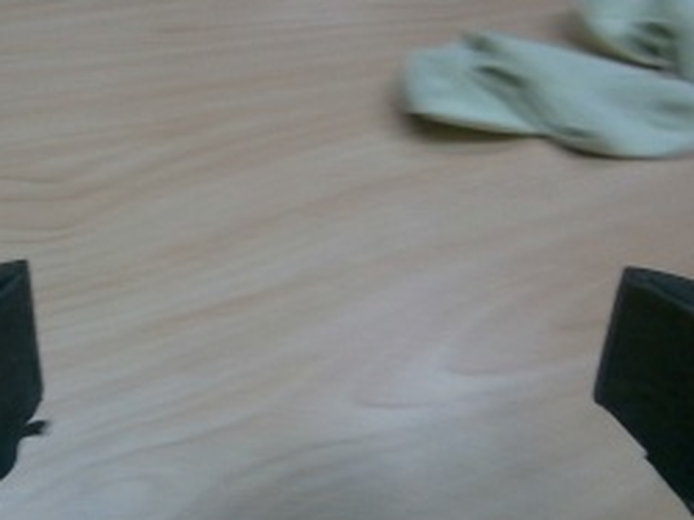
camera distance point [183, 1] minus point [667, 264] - 0.114 metres.
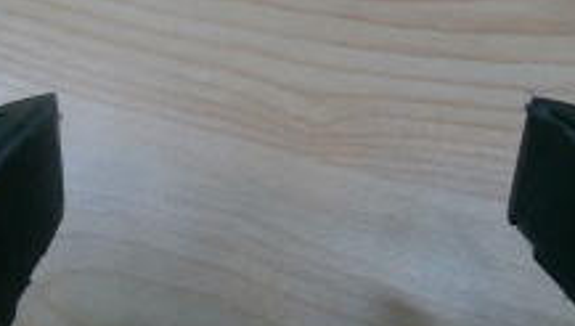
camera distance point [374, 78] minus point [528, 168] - 0.063 metres.
